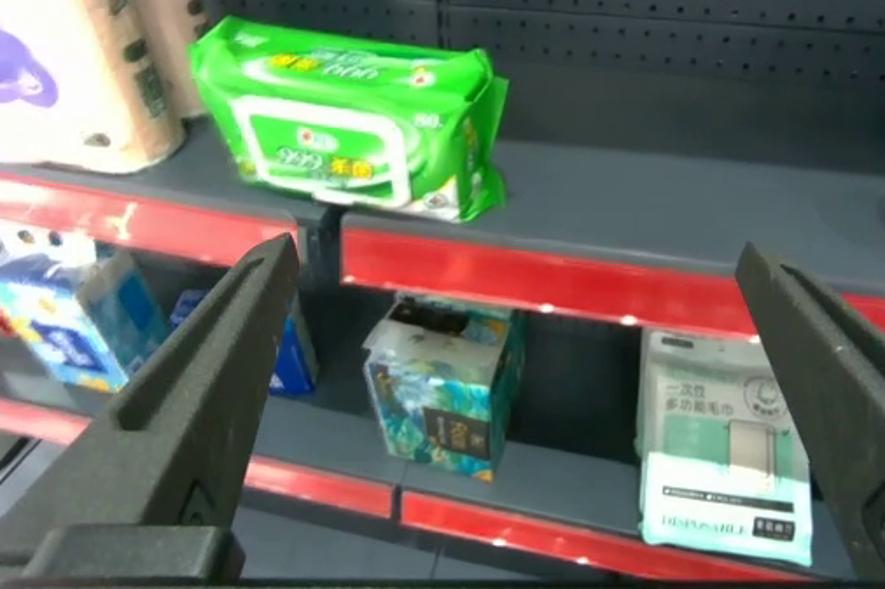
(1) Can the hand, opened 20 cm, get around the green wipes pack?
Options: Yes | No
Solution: Yes
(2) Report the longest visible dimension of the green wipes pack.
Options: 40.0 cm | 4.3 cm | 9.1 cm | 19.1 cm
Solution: 19.1 cm
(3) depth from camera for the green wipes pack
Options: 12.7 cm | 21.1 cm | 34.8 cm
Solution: 34.8 cm
